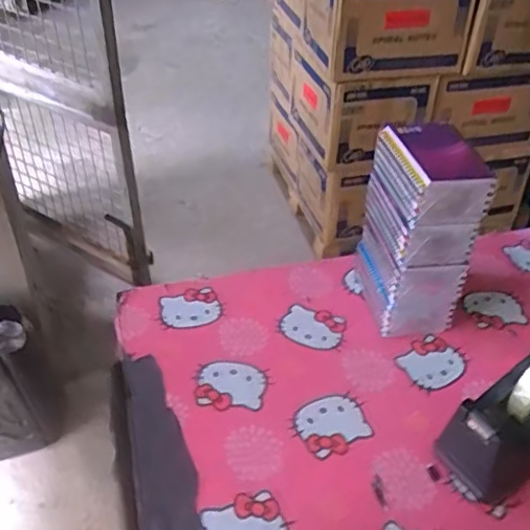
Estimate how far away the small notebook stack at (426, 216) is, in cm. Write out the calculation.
Edges: (443, 122), (397, 336)
Actual size ≈ 26.9 cm
Size in pixels = sqrt((443 - 397)^2 + (336 - 122)^2) = 219 px
Focal length ≈ 620 px
Depth = focal length * actual size / size in pixels = 620 * 26.9 / 219 = 76.2 cm
